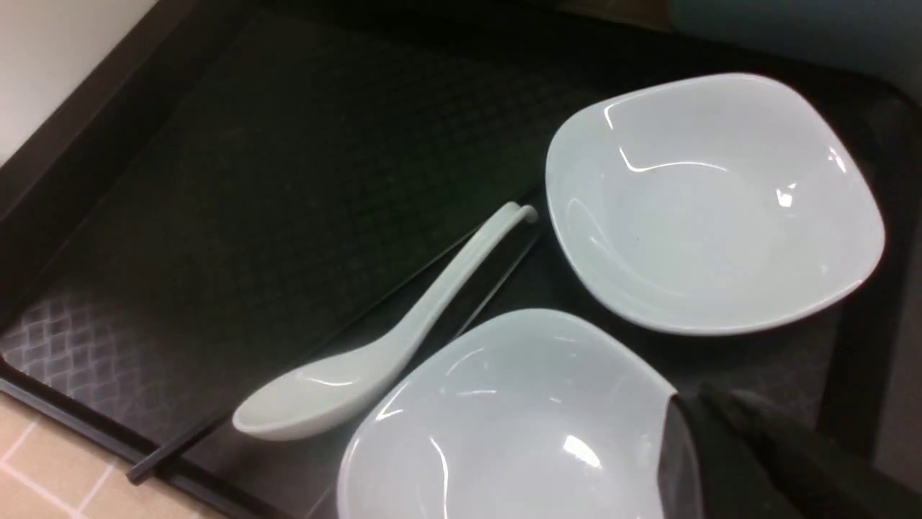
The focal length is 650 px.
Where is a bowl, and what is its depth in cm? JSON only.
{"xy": [715, 215], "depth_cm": 29.7}
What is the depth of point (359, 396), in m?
0.274
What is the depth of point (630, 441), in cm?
24.6
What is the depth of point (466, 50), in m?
0.377
